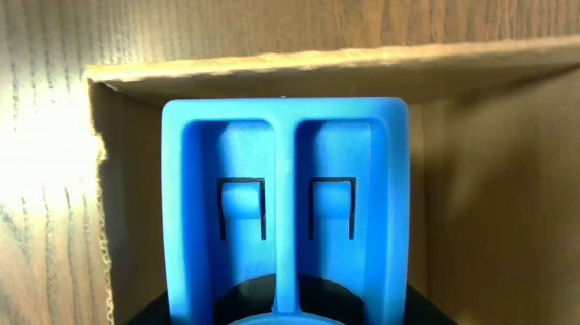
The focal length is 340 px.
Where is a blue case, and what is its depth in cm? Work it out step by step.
Location: (286, 167)
Edges: (164, 232), (408, 232)
Size in the image = 408 - 164 = 244 px
Physical size ≈ 5.1 cm
Depth = focal length * physical size / size in the image = 340 * 5.1 / 244 = 7.1 cm
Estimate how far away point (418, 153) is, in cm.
18.7
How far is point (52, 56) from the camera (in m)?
0.165
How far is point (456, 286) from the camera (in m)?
0.167
